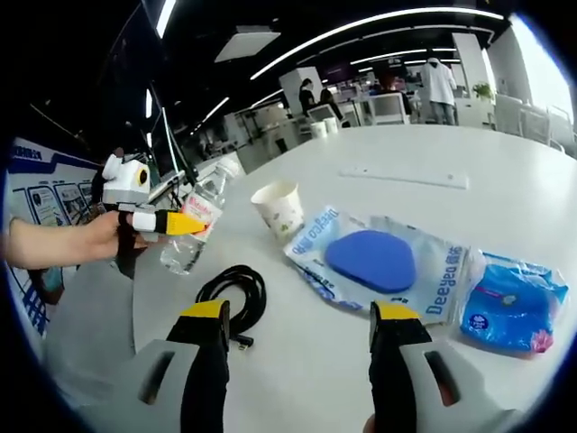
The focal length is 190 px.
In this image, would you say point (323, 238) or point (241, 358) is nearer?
point (241, 358)

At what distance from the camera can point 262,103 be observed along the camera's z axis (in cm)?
449.4

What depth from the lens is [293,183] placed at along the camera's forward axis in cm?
26.7

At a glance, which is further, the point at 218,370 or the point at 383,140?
the point at 383,140

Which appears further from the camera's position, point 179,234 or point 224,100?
point 224,100

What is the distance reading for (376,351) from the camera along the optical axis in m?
0.071

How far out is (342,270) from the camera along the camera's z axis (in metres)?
0.200

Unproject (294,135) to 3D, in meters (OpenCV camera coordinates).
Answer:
(-0.074, -1.903, 4.027)

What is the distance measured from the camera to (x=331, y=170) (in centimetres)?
48.5

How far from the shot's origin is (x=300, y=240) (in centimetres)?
25.1

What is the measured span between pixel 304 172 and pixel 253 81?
17.393 feet

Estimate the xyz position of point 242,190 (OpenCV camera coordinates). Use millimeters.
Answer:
(-182, -95, 602)

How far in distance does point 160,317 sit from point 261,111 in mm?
5417

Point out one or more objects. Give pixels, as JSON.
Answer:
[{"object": "white bench", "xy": [505, 161]}]

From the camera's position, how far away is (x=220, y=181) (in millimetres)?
234

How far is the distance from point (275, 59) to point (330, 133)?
428.2 centimetres

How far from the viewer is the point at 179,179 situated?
1.745ft

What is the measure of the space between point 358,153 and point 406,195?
0.292 metres
